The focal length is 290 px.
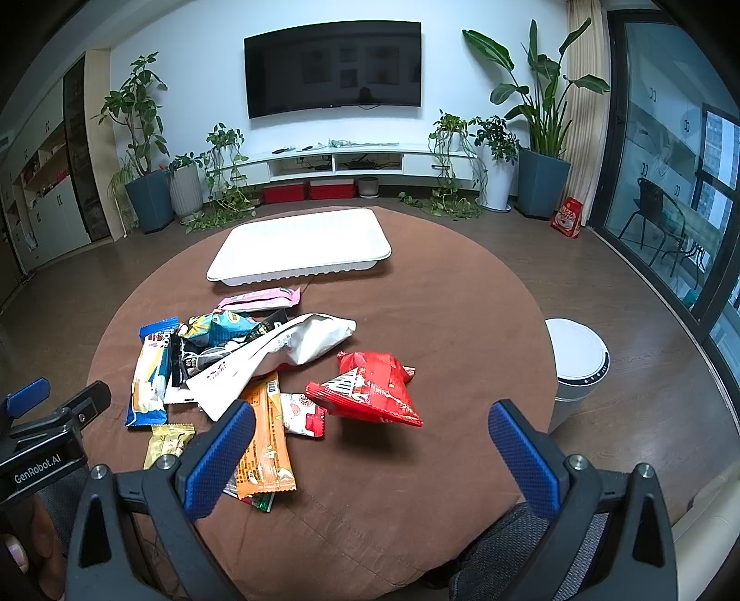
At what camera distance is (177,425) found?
198mm

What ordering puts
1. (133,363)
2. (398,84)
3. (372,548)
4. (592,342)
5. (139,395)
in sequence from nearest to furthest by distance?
(372,548) → (139,395) → (133,363) → (592,342) → (398,84)

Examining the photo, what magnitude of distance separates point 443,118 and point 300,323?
2.031m

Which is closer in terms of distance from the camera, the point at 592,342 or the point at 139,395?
the point at 139,395

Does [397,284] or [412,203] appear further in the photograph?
[412,203]

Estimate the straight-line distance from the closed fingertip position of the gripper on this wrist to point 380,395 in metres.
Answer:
0.045

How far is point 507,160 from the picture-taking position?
5.537 ft

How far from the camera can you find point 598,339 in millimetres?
485

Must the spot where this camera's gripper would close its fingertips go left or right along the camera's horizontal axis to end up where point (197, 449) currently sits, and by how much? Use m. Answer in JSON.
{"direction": "left", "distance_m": 0.054}

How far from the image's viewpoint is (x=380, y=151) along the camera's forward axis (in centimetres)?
165.3

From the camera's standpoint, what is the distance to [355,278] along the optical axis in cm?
38.1

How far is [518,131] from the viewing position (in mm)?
1669

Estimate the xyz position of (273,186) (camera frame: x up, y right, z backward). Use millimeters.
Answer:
(1014, -742, -1922)

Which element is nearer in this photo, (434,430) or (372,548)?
(372,548)

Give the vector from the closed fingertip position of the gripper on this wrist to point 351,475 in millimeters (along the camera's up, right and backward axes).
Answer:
(-76, -15, -53)

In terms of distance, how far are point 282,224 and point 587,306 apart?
4.591 feet

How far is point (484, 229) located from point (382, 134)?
3.490ft

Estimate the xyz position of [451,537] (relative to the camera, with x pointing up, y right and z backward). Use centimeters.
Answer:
(-14.5, 5.4, -14.1)

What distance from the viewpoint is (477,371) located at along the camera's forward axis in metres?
0.253

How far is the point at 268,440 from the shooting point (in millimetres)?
183

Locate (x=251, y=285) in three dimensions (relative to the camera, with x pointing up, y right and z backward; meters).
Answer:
(0.047, -0.168, -0.377)

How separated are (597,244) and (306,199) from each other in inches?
93.89

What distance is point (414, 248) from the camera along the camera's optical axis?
445mm

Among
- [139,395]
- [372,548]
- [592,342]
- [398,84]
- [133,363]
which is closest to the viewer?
[372,548]

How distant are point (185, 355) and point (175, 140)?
8.303ft

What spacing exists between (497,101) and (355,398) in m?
2.113

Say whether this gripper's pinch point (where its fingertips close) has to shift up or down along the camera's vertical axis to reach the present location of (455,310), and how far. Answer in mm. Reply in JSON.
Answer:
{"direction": "up", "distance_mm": 45}
